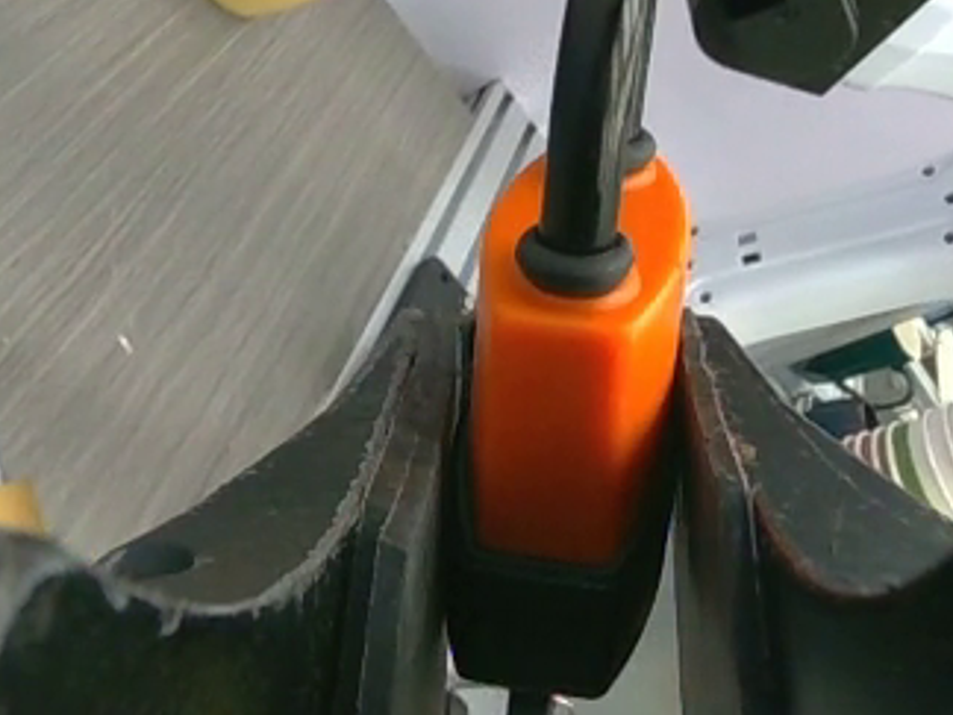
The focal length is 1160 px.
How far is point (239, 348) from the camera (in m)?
0.535
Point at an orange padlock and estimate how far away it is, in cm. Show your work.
Location: (572, 360)
Edges: (479, 295), (684, 317)
Size in the image = √((684 − 479)² + (317 − 295)²) = 206 px
Actual size ≈ 2.0 cm
Distance = focal length × actual size ÷ size in the image = 1160 × 2.0 ÷ 206 = 11.3 cm
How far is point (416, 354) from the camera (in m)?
0.121
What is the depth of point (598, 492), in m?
0.111
